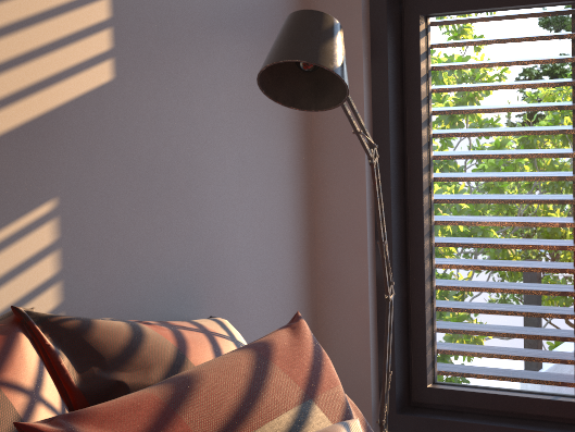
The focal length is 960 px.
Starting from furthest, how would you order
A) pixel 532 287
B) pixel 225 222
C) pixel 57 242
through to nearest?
pixel 532 287
pixel 225 222
pixel 57 242

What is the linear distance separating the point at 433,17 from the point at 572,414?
1290mm

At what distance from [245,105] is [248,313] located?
60 centimetres

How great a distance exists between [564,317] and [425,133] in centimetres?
72

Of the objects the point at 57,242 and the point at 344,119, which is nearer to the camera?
the point at 57,242

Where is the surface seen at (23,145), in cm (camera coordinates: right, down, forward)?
(-55, -15, 210)

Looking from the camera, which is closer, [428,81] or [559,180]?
[559,180]

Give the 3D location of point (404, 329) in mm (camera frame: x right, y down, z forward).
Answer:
(378, 365, 3079)

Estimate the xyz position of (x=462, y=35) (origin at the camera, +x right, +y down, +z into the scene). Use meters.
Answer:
(0.54, -0.56, 2.95)

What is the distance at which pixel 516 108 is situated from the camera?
287 cm

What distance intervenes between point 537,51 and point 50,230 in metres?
1.51

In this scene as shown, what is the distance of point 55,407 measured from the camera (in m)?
1.75

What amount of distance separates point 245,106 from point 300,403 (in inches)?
45.2

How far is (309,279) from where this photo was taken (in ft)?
10.0

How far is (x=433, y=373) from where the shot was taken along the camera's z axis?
122 inches

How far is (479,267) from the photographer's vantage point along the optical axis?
9.75 ft

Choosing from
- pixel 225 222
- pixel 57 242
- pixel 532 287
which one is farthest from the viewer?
pixel 532 287

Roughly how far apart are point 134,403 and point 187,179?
0.97 metres

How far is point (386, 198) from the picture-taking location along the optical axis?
9.83 ft

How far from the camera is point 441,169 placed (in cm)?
302

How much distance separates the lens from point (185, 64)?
8.34 feet

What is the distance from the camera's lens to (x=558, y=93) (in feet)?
9.17
